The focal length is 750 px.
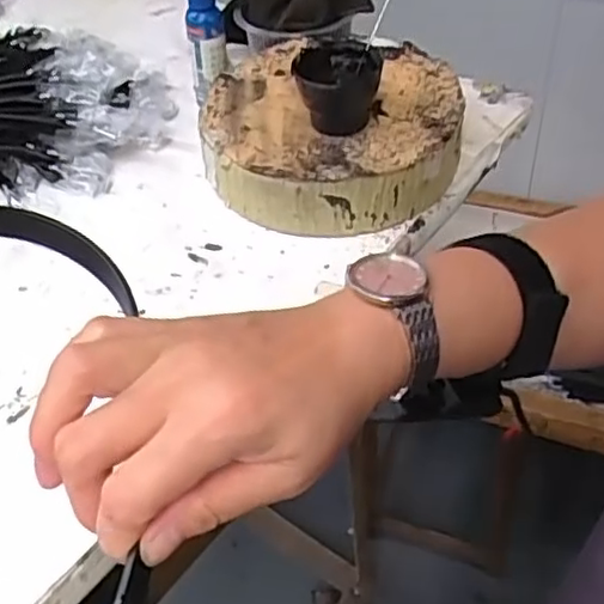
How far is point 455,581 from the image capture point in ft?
4.468

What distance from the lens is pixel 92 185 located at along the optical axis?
1.976ft

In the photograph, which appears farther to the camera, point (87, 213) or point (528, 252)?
point (87, 213)

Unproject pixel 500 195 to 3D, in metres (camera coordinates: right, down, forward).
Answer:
(0.300, -0.161, 1.148)

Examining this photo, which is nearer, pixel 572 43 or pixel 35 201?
pixel 35 201

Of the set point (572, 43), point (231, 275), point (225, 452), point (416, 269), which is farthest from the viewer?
point (572, 43)

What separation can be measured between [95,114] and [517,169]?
0.691 meters

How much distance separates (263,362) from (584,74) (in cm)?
87.7

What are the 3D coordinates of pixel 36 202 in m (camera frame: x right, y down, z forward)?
(-0.206, -0.077, 0.582)

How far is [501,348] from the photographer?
1.053 ft

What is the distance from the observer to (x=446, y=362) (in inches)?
12.58

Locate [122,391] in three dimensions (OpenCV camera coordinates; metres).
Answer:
(-0.060, 0.030, 0.253)

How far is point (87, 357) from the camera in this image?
0.248m

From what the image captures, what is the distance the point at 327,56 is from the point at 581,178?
2.145 feet

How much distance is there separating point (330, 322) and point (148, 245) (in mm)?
299

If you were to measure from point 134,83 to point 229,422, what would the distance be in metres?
0.502

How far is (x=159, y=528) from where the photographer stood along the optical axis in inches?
9.77

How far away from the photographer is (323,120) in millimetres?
541

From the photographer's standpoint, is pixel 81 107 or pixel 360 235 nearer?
pixel 360 235

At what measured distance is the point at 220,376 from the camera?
253mm

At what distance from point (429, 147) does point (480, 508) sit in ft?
2.874

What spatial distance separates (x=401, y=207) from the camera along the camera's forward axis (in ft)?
1.767

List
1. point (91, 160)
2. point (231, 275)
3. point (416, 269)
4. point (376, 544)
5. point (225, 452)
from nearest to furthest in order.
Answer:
point (225, 452), point (416, 269), point (231, 275), point (91, 160), point (376, 544)
